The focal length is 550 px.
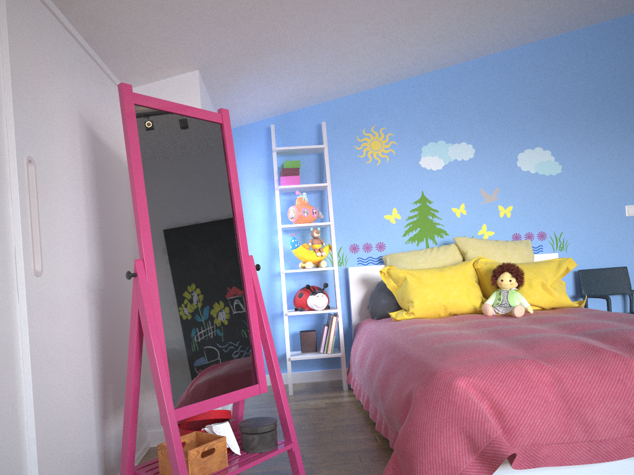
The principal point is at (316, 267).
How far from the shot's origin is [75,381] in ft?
5.97

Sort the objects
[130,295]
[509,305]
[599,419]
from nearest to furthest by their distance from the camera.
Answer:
[599,419] → [130,295] → [509,305]

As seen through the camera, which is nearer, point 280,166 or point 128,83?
point 128,83

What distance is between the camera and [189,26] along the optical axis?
2.26 m

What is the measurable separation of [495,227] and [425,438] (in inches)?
102

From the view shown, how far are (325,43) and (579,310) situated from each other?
209cm

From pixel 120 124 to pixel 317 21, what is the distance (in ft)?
3.43

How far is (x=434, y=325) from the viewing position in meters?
2.95

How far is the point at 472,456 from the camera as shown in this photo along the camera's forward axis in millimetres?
1750

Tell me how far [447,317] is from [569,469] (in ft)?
4.78

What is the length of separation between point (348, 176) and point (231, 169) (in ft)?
6.29

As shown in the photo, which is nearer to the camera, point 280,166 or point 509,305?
point 509,305

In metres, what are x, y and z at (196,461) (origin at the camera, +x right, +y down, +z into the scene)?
(-0.39, 0.62, 1.76)

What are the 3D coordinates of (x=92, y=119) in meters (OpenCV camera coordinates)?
(-0.89, -0.59, 2.18)

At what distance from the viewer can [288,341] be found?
3638 millimetres

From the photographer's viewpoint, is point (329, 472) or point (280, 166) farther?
point (280, 166)

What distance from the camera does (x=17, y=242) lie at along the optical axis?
150 centimetres

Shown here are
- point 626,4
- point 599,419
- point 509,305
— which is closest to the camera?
point 599,419

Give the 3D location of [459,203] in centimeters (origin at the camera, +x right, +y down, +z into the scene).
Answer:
(105, -47, 404)

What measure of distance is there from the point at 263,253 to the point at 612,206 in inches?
104

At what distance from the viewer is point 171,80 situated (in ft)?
8.89

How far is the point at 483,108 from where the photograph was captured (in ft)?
13.3

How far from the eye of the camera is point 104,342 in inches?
84.1
